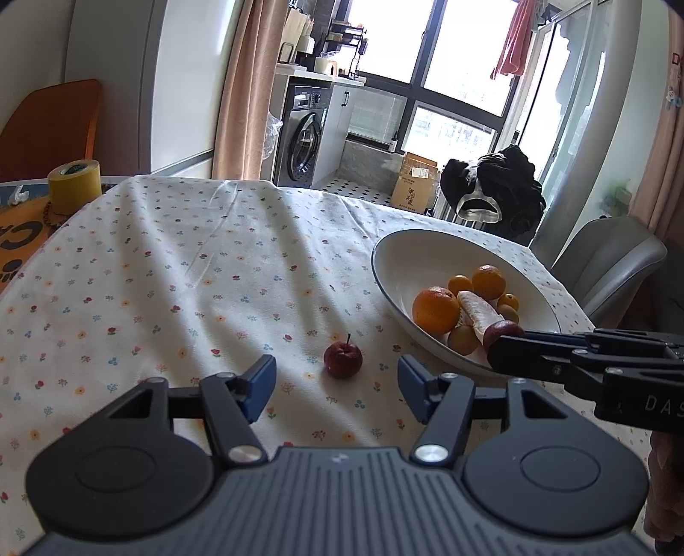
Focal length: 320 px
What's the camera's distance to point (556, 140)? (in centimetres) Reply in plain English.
Seen from the camera, point (556, 140) lies at a depth of 115.0 centimetres.
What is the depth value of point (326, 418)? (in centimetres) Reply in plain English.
In this image, the depth of point (326, 418) is roughly 18.2 centimetres.
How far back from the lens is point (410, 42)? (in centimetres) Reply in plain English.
Point (410, 42) sits 205.9 centimetres from the camera.
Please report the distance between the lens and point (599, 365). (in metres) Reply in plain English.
Point (599, 365) is at a depth of 0.099 metres.
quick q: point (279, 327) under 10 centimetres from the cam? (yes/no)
no
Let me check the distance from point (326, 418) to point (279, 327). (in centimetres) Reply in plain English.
The direct distance between point (326, 418) and point (279, 327) works out to 8.4 centimetres.
